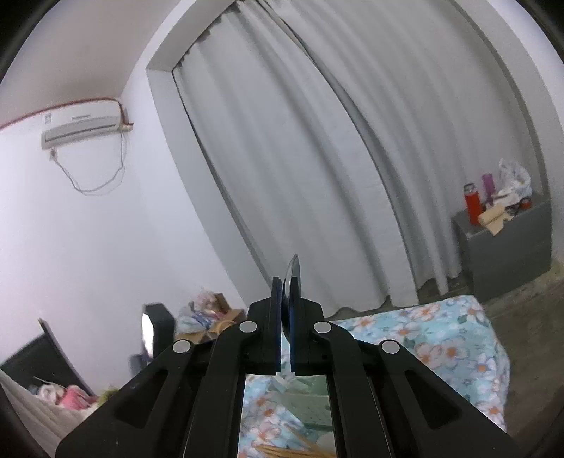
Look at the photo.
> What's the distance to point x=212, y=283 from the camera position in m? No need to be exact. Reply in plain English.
The photo places point x=212, y=283 at a depth of 1.5m.
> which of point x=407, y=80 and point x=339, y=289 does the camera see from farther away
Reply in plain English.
Ranking point x=407, y=80 and point x=339, y=289 by depth, the farther comes out as point x=339, y=289.
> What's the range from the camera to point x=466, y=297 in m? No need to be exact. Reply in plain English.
In this image, the depth of point x=466, y=297 is roughly 0.3m.
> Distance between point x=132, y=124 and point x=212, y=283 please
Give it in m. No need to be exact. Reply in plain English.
A string stretched from point x=132, y=124 to point x=212, y=283 would measure 1.5m.
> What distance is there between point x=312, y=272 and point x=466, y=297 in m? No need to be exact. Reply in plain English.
Measured point to point, point x=312, y=272 and point x=466, y=297 are 1.1m apart.
